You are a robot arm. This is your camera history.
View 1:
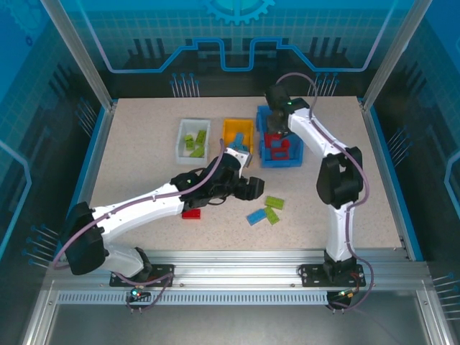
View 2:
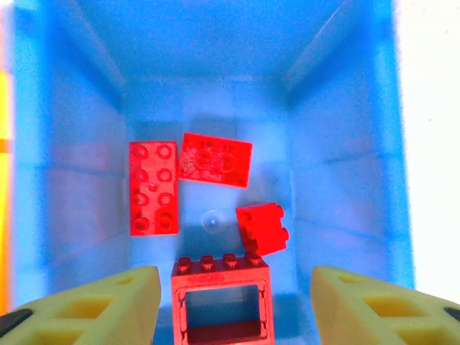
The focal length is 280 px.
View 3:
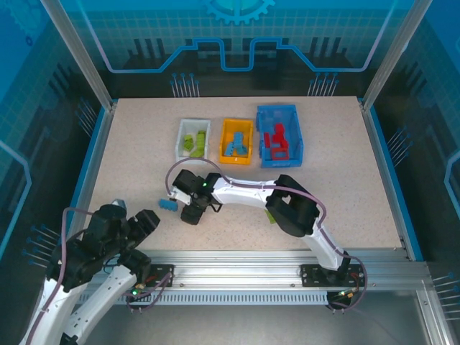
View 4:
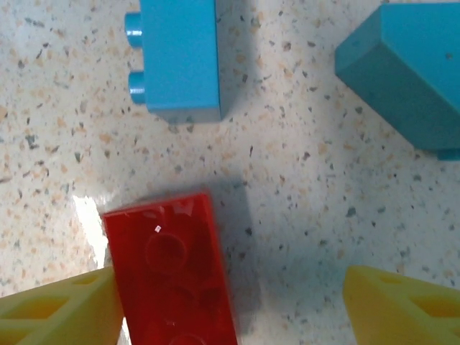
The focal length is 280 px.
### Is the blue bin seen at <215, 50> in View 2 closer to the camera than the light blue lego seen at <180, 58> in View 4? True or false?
false

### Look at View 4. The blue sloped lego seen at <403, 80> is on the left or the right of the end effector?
right

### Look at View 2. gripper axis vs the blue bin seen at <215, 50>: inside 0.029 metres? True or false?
false

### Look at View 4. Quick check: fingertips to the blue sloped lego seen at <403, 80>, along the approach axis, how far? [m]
0.016

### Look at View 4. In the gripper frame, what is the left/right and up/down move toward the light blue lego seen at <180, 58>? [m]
left by 0.014, up by 0.067

